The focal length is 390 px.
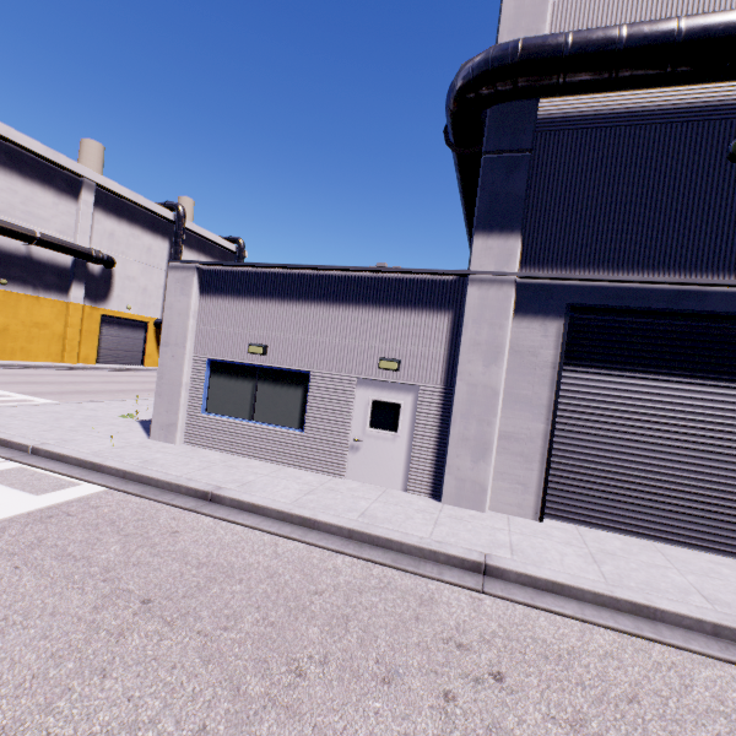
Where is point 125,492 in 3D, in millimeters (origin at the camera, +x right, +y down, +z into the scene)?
(-4676, 2406, 7501)

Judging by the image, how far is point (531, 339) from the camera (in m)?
8.10

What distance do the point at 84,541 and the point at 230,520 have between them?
2.07 meters

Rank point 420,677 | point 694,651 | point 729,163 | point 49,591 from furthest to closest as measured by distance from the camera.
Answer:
point 729,163 > point 694,651 > point 49,591 > point 420,677

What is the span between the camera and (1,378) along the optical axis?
2082 centimetres

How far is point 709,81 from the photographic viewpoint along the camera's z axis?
6.87 meters

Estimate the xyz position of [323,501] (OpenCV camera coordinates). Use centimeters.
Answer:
(-88, 260, 763)

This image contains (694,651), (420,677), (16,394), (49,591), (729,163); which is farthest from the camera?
(16,394)

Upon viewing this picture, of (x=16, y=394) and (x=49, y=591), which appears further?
(x=16, y=394)

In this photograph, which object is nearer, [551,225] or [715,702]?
[715,702]

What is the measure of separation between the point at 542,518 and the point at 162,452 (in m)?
8.84

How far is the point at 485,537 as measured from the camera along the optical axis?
22.3 feet

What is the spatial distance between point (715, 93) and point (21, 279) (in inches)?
1499

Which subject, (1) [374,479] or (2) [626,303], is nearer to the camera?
(2) [626,303]

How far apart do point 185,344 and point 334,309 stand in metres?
4.27

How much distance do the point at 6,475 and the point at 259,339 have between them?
18.8 ft

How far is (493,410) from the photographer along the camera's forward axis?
8080mm

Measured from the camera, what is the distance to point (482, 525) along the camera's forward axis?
290 inches

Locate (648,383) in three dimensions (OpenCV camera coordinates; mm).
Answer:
(5469, 305, 7716)

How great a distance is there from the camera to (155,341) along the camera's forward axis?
40.3m

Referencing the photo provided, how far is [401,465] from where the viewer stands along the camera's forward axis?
889 centimetres

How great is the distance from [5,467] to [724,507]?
14.1 meters

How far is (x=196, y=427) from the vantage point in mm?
10549
